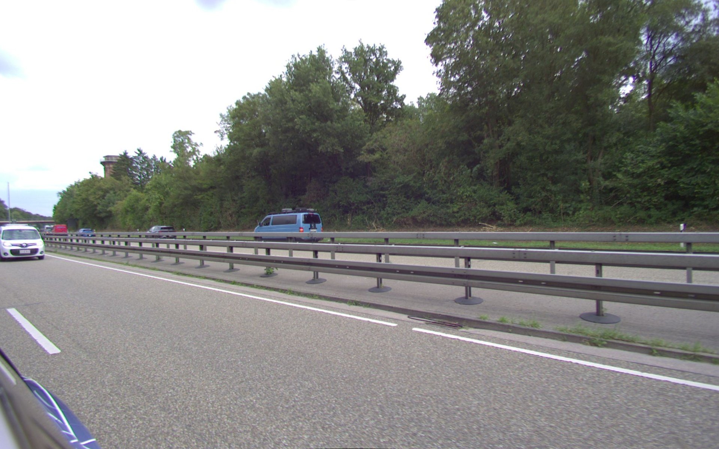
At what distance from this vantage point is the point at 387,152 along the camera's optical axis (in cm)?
3518

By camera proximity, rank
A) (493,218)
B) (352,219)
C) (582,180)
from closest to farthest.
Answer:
(582,180) → (493,218) → (352,219)

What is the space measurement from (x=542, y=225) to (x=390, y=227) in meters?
11.0

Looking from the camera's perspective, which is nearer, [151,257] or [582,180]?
[151,257]

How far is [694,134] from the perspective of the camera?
17.5 metres

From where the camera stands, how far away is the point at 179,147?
2683 inches

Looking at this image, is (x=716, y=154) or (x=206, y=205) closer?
(x=716, y=154)

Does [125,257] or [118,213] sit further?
[118,213]

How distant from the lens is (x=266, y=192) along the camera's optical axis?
40074 mm

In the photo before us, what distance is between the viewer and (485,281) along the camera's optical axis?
20.2 ft

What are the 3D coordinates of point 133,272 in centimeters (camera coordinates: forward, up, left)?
(1342, -173, 793)

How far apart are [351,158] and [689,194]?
2296cm

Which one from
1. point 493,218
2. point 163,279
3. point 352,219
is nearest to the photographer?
point 163,279

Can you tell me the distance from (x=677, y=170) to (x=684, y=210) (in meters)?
2.04

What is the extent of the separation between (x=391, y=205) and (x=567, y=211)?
41.3 ft

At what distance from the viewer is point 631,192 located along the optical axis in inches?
768

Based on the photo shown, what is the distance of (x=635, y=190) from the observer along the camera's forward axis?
19429 mm

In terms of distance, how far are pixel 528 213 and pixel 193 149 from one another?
6479 cm

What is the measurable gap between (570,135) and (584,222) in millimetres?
4786

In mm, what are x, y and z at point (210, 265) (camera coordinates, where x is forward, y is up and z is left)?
(13596, -1508, 5224)

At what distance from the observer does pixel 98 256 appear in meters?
21.0

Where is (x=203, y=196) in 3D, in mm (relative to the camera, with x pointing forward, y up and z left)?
(50145, 3419, 20136)

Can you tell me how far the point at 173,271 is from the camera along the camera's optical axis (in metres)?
13.1
